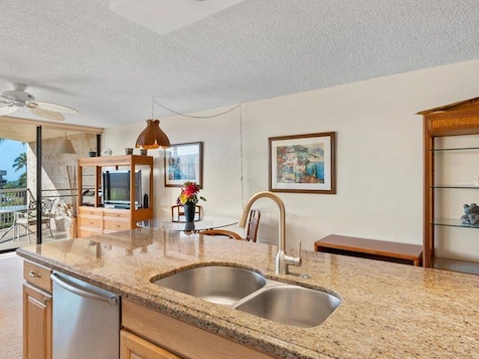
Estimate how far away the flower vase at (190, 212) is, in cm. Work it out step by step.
Edges: (189, 201), (189, 222)
Real size ~ 24.3 cm
Size in pixels = 222 - 201 = 21 px
Focal length ~ 300 px
Depth = focal length * real size / size in pixels = 300 * 24.3 / 21 = 347.1 cm
